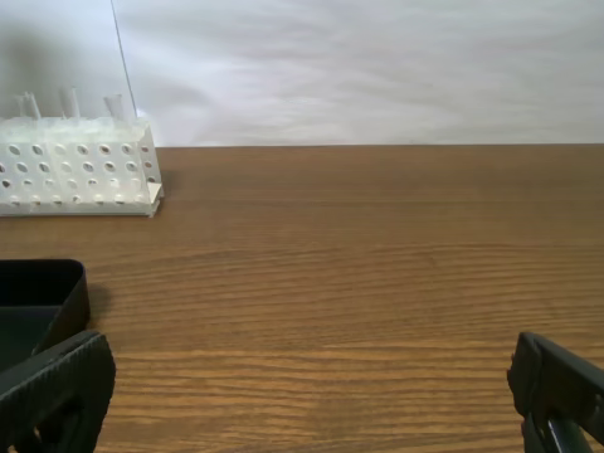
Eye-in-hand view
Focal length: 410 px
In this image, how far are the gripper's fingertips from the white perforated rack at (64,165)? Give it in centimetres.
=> Around 42.0 cm
